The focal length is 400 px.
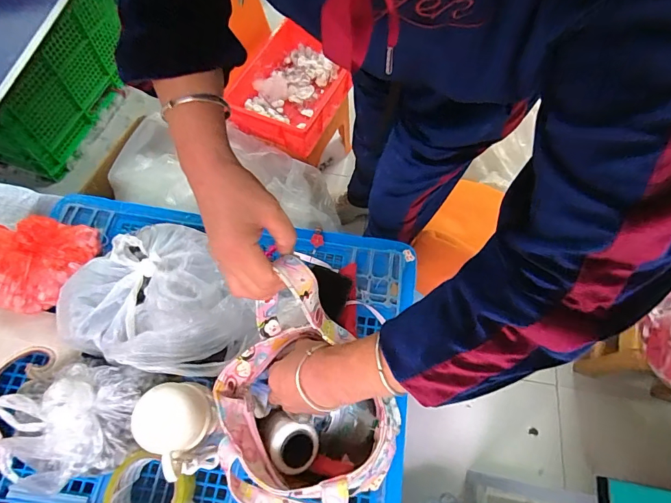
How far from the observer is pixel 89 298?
0.54 meters

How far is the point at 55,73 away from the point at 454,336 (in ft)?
4.66

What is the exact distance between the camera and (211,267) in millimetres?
570

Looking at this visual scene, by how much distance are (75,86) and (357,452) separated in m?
1.37

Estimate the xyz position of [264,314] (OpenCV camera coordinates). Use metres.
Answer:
(-0.079, 0.071, 0.454)

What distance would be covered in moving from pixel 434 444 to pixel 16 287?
3.295 feet

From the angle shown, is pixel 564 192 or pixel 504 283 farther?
pixel 504 283

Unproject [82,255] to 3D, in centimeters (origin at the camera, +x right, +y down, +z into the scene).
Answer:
(-40.0, 0.7, 63.6)

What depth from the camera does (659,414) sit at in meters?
1.15

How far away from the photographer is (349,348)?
378 mm

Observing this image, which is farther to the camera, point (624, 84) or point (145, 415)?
point (145, 415)

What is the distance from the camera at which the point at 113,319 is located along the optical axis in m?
0.53

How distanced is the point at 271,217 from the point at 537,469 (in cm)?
106.0

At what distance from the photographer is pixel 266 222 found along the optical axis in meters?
0.36

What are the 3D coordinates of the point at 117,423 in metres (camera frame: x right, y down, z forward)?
(-0.281, 0.222, 0.518)

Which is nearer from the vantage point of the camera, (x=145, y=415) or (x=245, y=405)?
(x=145, y=415)

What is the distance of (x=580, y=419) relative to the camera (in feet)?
3.63

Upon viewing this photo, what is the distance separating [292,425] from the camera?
47.0 centimetres

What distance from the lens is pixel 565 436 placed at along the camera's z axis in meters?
1.08

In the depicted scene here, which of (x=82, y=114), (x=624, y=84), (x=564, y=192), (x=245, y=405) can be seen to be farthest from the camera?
(x=82, y=114)

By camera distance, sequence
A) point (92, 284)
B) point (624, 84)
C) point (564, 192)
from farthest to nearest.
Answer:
1. point (92, 284)
2. point (564, 192)
3. point (624, 84)

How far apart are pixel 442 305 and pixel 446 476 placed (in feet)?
3.00

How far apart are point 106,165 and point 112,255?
21.67 inches
